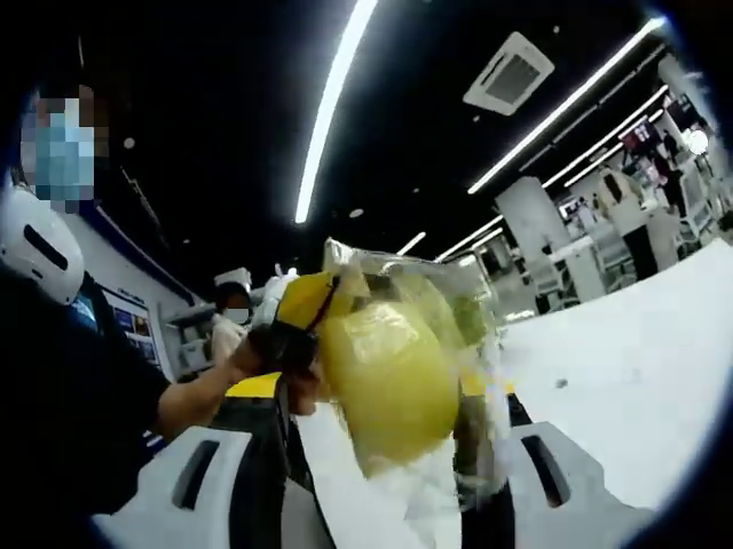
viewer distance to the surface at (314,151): 76 in
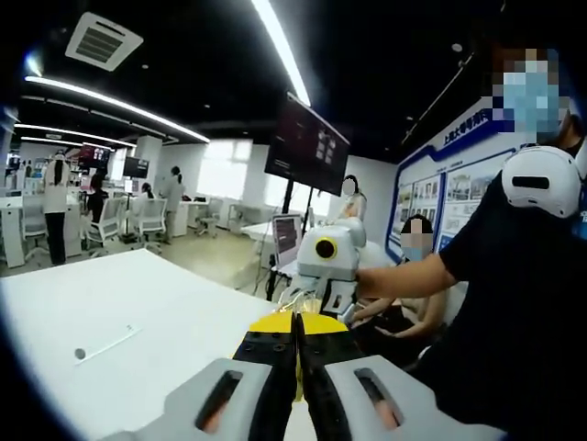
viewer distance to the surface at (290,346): 3 in
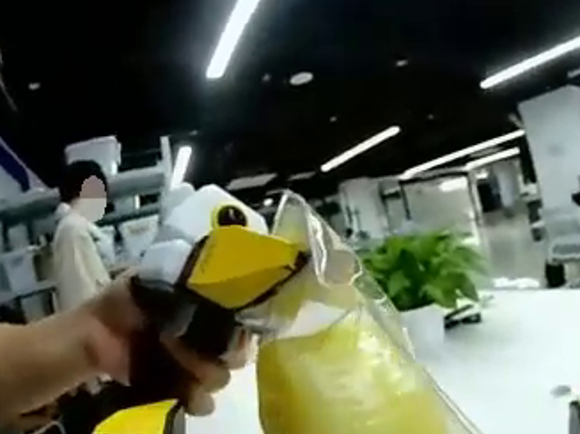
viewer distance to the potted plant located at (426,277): 32 in
